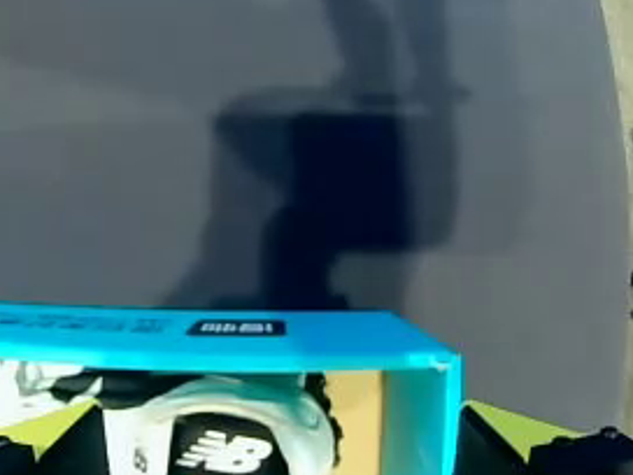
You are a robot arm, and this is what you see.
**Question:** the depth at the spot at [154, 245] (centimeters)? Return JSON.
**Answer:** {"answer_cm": 35.2}

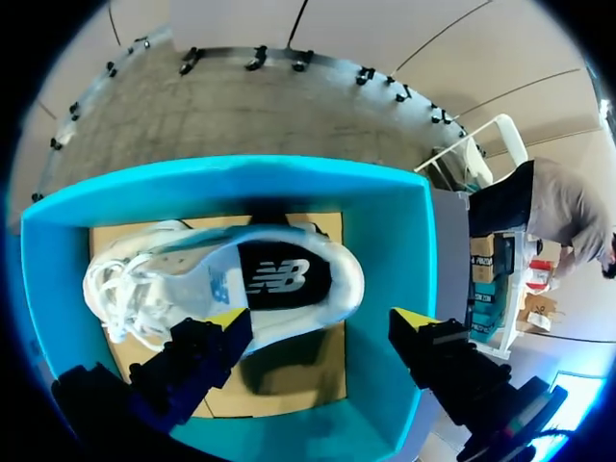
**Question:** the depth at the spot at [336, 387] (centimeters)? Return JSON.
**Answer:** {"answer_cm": 23.8}

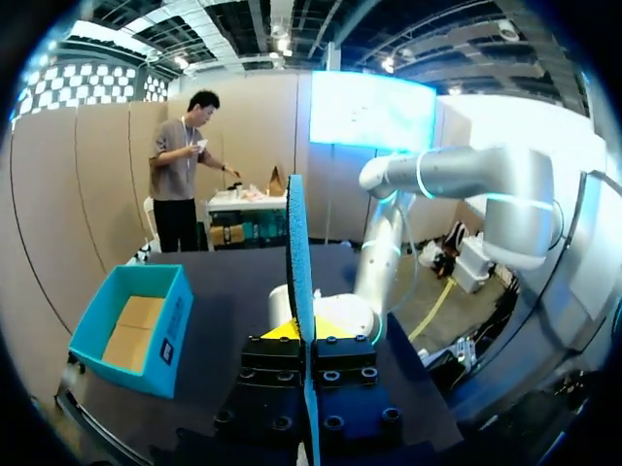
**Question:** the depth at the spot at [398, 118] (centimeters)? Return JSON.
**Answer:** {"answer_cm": 134.3}

